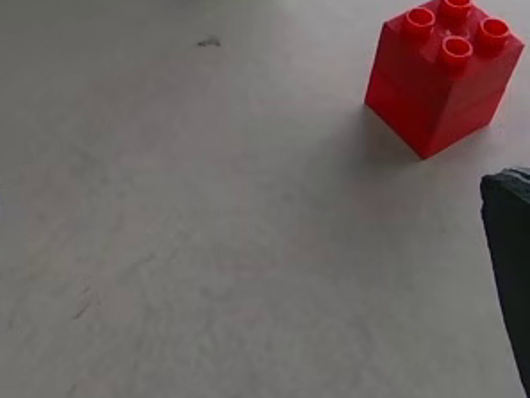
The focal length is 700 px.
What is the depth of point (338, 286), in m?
0.200
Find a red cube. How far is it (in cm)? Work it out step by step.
Location: (447, 58)
Endpoints: (387, 124), (490, 18)
Span in pixels = sqrt((490 - 387)**2 + (124 - 18)**2) = 148 px
True span ~ 4.7 cm
Distance from the camera = focal length * true span / span in pixels = 700 * 4.7 / 148 = 22.2 cm
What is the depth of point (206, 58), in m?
0.262
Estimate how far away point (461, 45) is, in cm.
20.8
